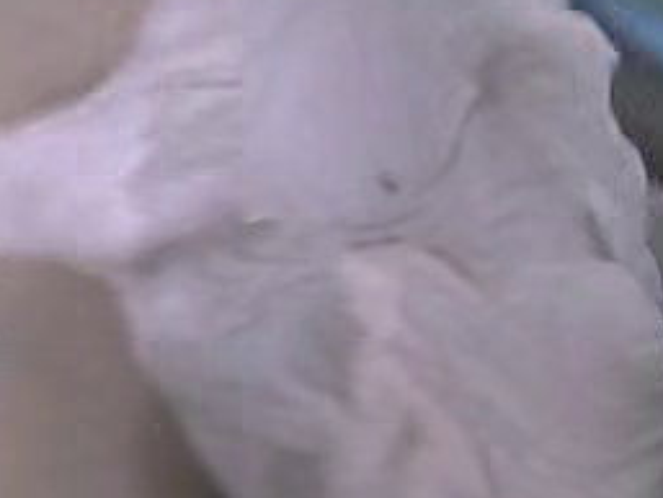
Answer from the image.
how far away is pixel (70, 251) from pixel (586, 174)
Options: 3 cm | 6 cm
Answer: 6 cm
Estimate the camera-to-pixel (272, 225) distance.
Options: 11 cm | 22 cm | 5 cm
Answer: 11 cm
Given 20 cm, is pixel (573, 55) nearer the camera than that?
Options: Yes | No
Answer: Yes
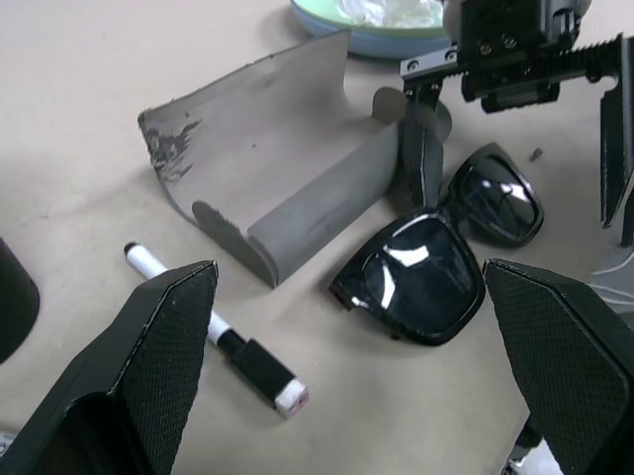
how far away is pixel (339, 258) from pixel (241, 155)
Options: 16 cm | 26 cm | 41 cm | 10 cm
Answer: 10 cm
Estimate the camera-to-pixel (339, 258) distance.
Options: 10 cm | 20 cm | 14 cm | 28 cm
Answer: 20 cm
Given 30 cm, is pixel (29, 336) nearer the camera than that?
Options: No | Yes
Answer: Yes
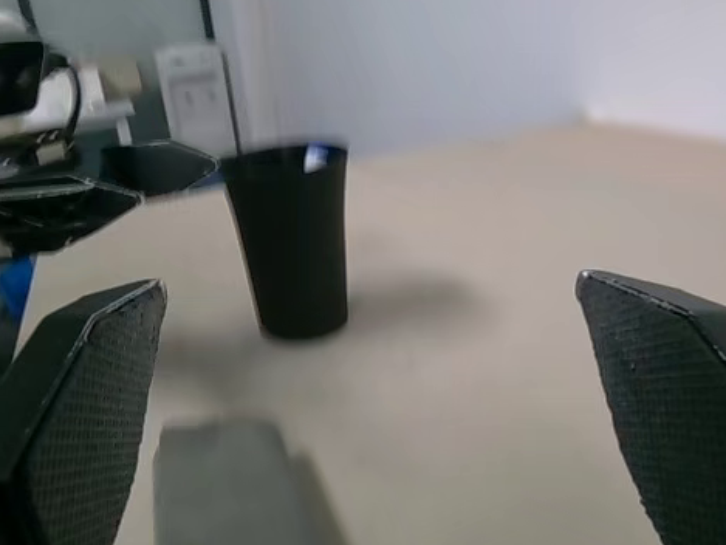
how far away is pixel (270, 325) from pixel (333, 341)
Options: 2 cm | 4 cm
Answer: 4 cm
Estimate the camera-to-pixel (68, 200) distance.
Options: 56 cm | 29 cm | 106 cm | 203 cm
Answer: 29 cm
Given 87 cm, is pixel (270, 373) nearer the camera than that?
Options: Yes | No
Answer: Yes
